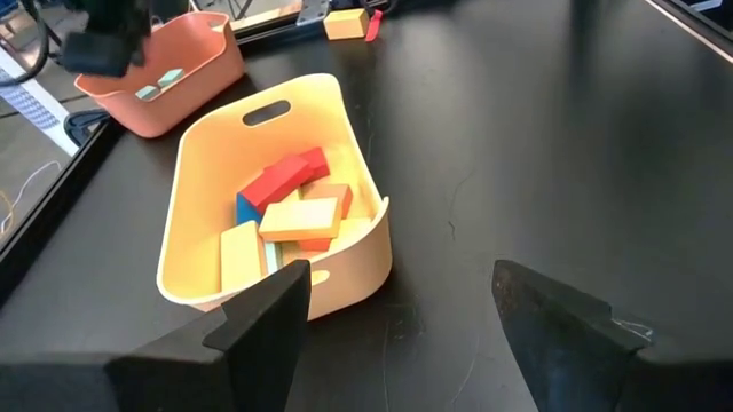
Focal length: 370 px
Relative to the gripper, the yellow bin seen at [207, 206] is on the left.
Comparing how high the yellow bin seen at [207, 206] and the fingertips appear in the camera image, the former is higher.
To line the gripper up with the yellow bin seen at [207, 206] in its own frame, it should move 146 mm to the left and 47 mm down.
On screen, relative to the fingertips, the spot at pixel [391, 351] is lower.
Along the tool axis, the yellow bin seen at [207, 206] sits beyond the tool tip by 194 mm.
